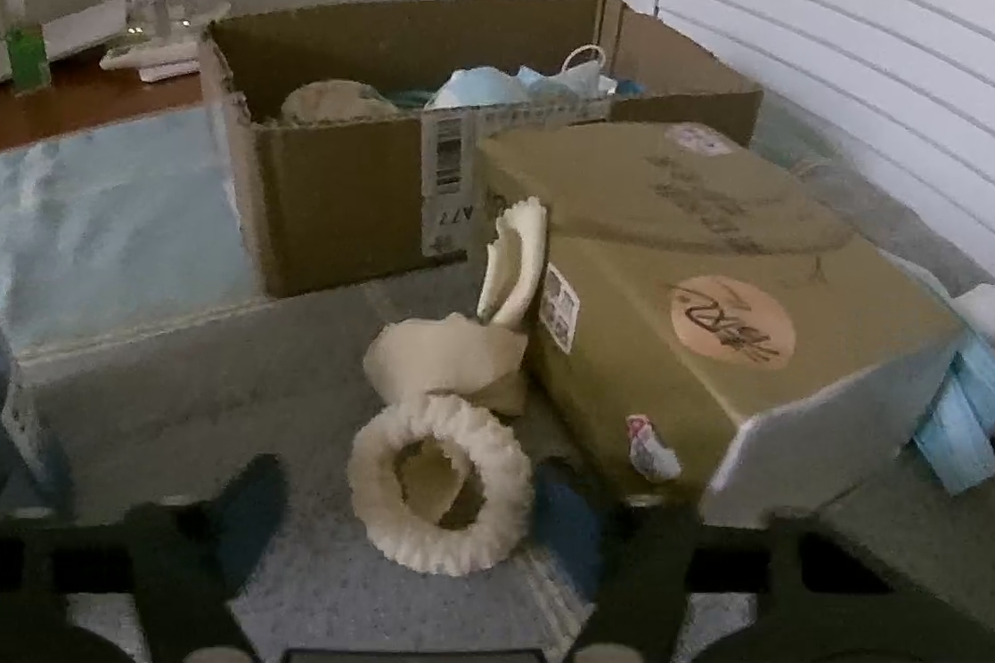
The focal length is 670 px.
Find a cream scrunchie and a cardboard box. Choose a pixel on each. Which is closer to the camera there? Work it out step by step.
Cream scrunchie: pixel (398, 531), depth: about 15.1 cm
Cardboard box: pixel (734, 351), depth: about 12.4 cm
Compare the depths: 12.4 < 15.1
Closer: cardboard box
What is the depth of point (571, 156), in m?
0.19
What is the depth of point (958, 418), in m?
0.15
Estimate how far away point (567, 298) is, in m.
0.17
